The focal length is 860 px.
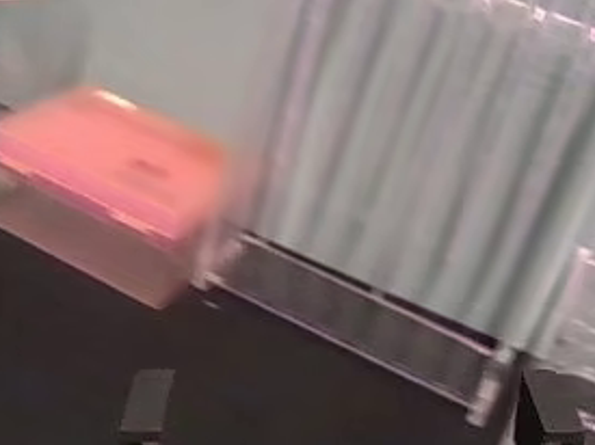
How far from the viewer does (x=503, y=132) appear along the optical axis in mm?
408

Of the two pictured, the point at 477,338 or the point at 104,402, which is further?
the point at 477,338

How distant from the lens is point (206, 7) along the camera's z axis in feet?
1.469

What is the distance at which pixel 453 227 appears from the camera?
440 millimetres

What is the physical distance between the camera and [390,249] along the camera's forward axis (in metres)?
0.458

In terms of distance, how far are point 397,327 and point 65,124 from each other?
7.81 inches

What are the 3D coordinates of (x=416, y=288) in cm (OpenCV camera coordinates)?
(6.3, 3.4, 46.1)

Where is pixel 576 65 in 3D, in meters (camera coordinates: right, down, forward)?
(0.126, -0.071, 0.378)

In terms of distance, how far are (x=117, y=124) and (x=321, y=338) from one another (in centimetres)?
15.3

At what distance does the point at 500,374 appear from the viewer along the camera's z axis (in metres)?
0.419

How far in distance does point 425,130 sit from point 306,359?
0.125 metres

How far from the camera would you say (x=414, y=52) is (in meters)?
0.406

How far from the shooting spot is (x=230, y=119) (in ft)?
1.541

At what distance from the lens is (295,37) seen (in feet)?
1.395

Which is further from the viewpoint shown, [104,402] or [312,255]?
[312,255]

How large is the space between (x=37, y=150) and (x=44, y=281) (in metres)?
0.063

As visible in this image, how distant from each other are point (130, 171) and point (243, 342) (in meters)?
0.097

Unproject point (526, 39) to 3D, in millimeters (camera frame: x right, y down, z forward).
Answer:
(105, -84, 383)

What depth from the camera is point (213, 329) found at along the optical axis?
0.408 metres

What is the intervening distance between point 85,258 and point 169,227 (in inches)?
2.10
